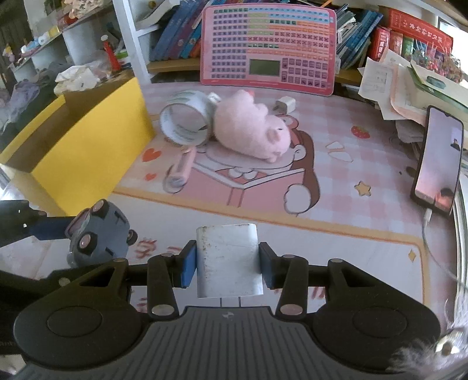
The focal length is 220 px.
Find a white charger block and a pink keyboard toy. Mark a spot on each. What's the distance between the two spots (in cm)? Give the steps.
White charger block: at (228, 260), depth ≈ 12.7 cm
Pink keyboard toy: at (267, 48), depth ≈ 40.3 cm
Offset in the image plane ≈ 37.4 cm
Depth offset = 40.3 - 12.7 = 27.6 cm
Distance = √(offset in the image plane² + depth offset²) = √(37.4² + 27.6²) = 46.5 cm
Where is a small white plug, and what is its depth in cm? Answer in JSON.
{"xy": [285, 105], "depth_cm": 35.7}
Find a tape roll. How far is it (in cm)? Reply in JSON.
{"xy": [187, 120], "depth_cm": 39.1}
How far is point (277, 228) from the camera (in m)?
0.232
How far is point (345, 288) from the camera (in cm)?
6.3
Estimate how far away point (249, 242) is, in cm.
13.3
